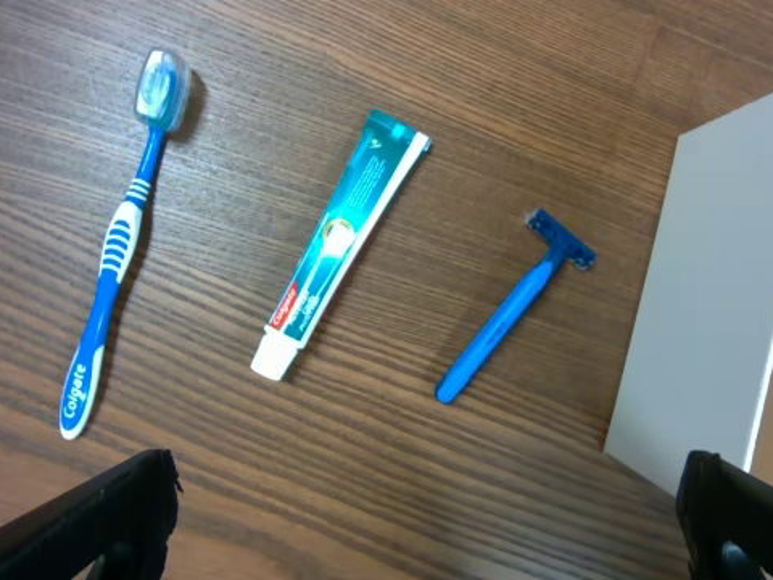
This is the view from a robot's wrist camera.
Is the razor left or right of the gripper, and by how much? Roughly is fine. Don't use digits.
Answer: Four centimetres to the right
Say whether the toothpaste tube is left of the gripper.
Answer: Yes
Sideways adjustment for the toothbrush? Roughly is fine. Don't use digits.
Answer: Fifteen centimetres to the left
What is the projected distance from the fingertips to the razor along the approach direction? Roughly is fine. Don't use digits.
Answer: Sixteen centimetres
How far away does the toothpaste tube sit from the point where this was shot? Roughly is fine. Don't use digits.
Answer: Twenty-five centimetres
Depth reading at the toothbrush? Roughly is fine. Don't use digits.
Answer: Twenty-four centimetres
